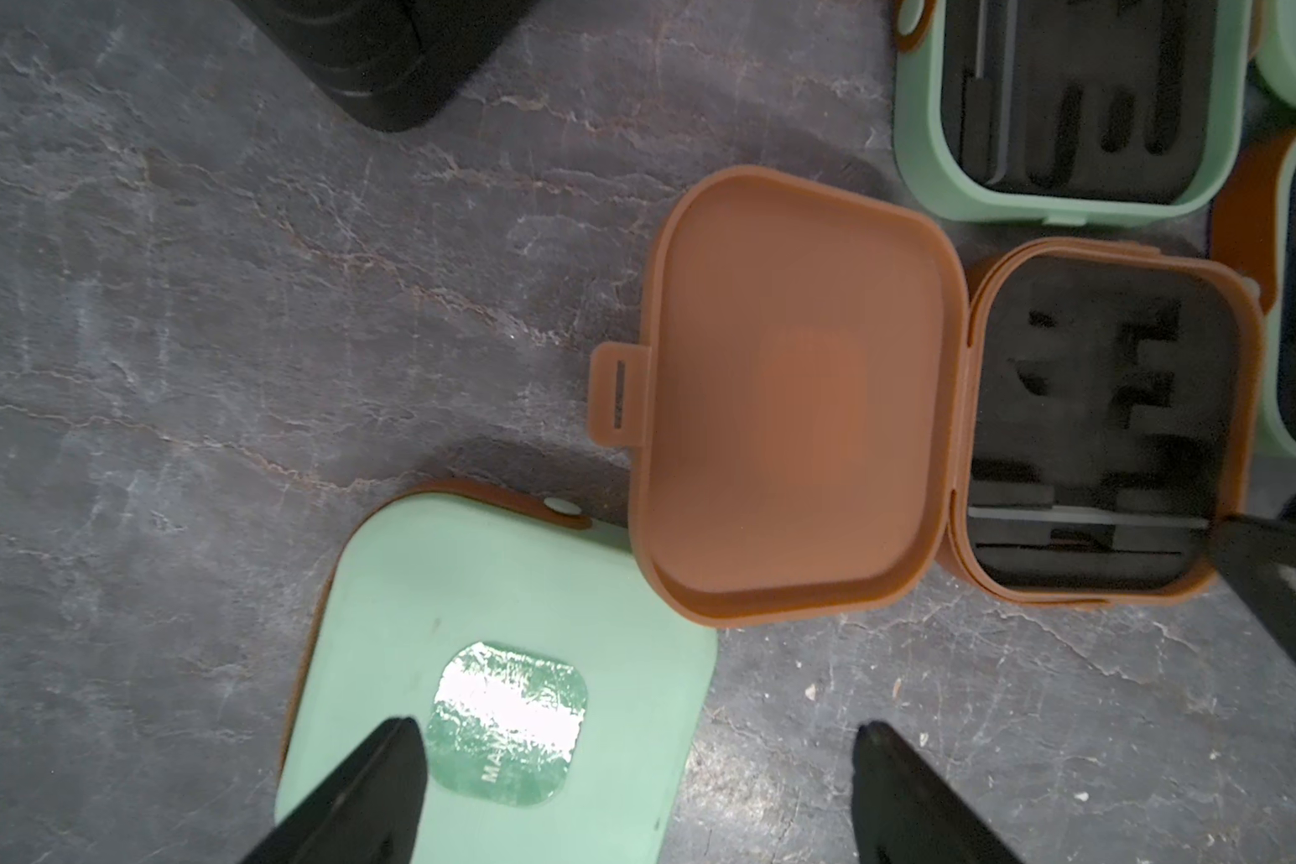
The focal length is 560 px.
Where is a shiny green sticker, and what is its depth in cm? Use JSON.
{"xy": [507, 723], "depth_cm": 15.3}
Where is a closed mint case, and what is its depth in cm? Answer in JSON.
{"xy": [517, 585], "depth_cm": 15.0}
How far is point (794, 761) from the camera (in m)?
0.194
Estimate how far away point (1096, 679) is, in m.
0.207
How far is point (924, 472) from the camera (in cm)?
16.7
